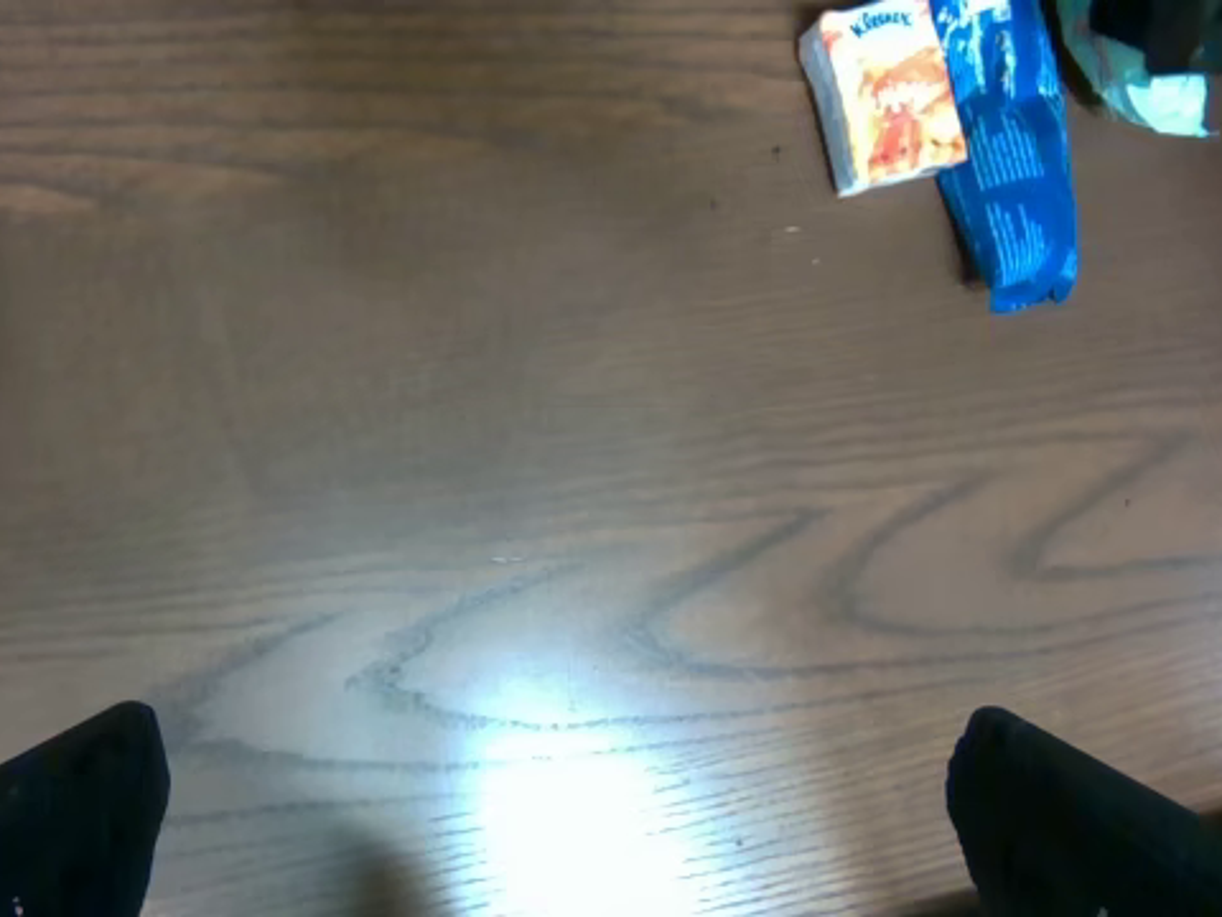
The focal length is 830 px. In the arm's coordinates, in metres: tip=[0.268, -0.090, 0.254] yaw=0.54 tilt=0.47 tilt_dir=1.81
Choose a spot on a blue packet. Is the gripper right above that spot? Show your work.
Blue packet: pixel (1009, 189)
Spot straight below the gripper: (457, 529)
Gap right in the picture ≈ 0.241 m
Gap up in the picture ≈ 0.153 m
Picture right, in the arm's axes = (cos(yaw), sin(yaw)) = (cos(0.54), sin(0.54)) = (0.858, 0.514)
Picture up, in the arm's axes = (-sin(yaw), cos(yaw)) = (-0.514, 0.858)
Move = gap right · picture right + gap up · picture up = 0.241 · (0.858, 0.514) + 0.153 · (-0.514, 0.858) = (0.128, 0.255) m
Goal = tip + move = (0.268, -0.090) + (0.128, 0.255) = (0.396, 0.165) m
Distance to move = √(0.128² + 0.255²) = 0.285 m
Lined up (within 0.02 m)? 0.285 ≥ 0.02, so no
